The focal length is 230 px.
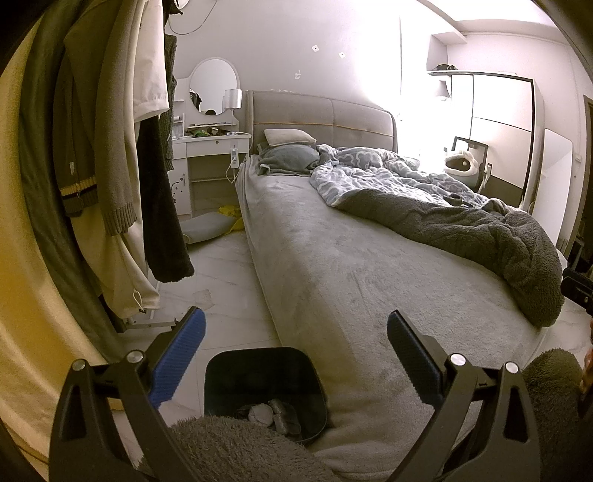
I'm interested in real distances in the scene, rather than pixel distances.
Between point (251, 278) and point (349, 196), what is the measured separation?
655mm

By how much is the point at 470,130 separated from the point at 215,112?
2.535 m

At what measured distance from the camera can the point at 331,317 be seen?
38.6 centimetres

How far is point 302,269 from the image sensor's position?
52.6cm

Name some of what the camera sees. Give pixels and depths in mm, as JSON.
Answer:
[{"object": "black trash bin", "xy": [265, 393], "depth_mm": 522}]

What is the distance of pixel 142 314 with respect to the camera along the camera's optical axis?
2.501 feet

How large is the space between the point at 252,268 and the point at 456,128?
8.266 ft

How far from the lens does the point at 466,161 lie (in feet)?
5.153

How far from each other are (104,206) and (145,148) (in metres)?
0.260

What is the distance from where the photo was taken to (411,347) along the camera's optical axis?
0.079m

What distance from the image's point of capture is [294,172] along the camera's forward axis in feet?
4.311

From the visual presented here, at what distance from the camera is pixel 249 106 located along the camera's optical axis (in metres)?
1.572

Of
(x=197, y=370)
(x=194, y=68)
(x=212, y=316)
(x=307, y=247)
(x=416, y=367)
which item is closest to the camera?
(x=416, y=367)

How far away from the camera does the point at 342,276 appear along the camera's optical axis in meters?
0.450

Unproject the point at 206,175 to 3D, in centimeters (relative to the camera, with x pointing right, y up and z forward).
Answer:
(-71.6, 56.8, 169.0)

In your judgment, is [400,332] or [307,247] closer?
[400,332]

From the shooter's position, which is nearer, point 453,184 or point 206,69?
point 453,184

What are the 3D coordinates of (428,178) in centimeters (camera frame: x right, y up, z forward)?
(93.5, 46.1, 133.6)
